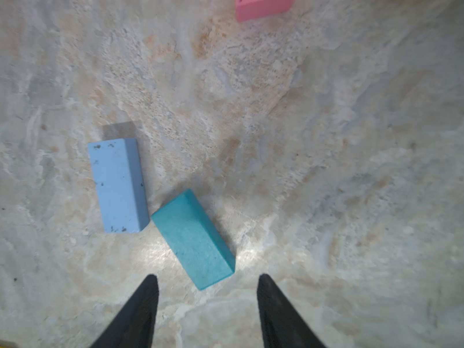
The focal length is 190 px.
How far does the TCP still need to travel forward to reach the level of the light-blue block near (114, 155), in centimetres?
5.5 centimetres
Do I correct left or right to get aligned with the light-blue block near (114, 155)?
Left
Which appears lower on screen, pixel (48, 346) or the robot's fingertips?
Pixel (48, 346)
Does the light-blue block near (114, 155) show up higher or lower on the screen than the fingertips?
Higher
